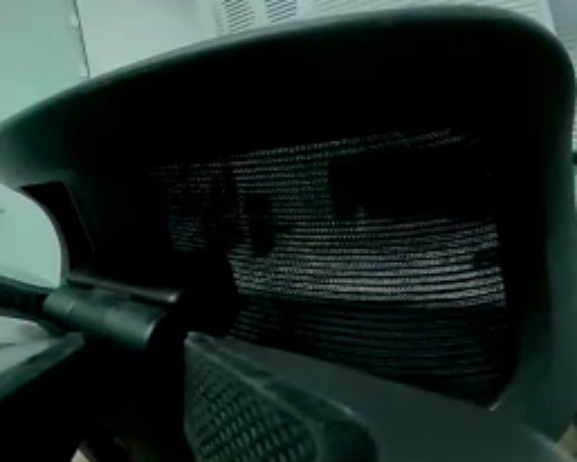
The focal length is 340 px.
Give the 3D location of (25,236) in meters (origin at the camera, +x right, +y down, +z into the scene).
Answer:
(-1.389, 0.085, 1.476)

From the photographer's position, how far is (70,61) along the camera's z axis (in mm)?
1585

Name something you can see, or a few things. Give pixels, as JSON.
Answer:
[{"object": "backrest", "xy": [369, 247]}]

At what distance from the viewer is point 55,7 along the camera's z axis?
4.749 feet

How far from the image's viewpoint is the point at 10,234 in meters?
1.394

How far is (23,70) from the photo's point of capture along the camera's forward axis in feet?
4.408

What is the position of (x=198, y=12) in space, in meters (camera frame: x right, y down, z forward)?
(-0.340, -1.013, 1.356)

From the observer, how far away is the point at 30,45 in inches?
53.29

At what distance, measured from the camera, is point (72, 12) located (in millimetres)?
1527

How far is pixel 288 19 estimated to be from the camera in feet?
4.373

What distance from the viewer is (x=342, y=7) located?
126.7 cm

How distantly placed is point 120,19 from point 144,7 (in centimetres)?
18.9
